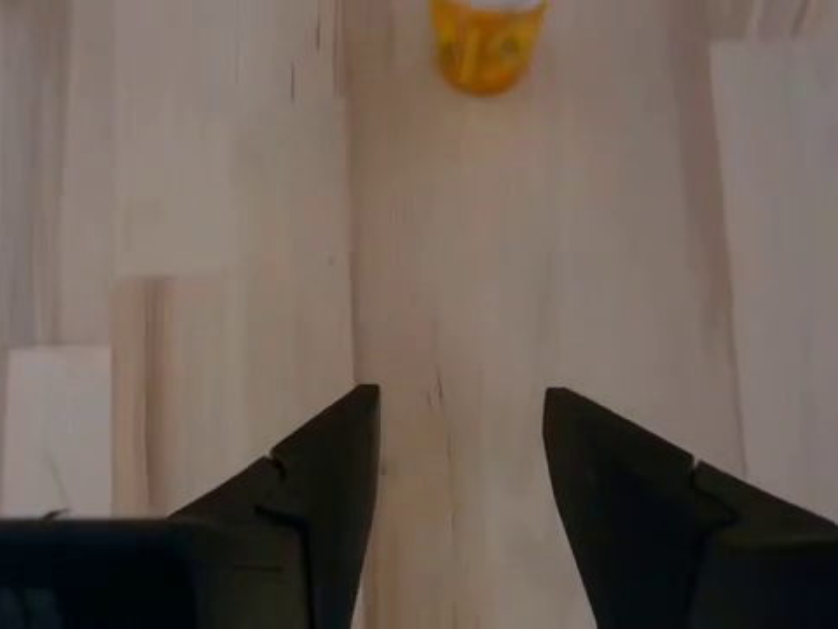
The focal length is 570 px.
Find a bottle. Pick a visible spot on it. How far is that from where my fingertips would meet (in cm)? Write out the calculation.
Where the fingertips would meet: pixel (471, 419), depth ≈ 11.0 cm
Bottle: pixel (487, 28), depth ≈ 17.6 cm
Ahead = object depth - fingertip depth = 17.6 - 11.0 = 6.6 cm
Right of the fingertips ≈ 1.1 cm
Down from the fingertips ≈ -11.0 cm
Straight-line distance = √(ahead² + right² + down²) = √(6.6² + 1.1² + (-11.0)²) = 12.9 cm
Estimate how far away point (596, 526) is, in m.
0.083
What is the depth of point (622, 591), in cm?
7.6
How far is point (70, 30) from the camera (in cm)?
22.4
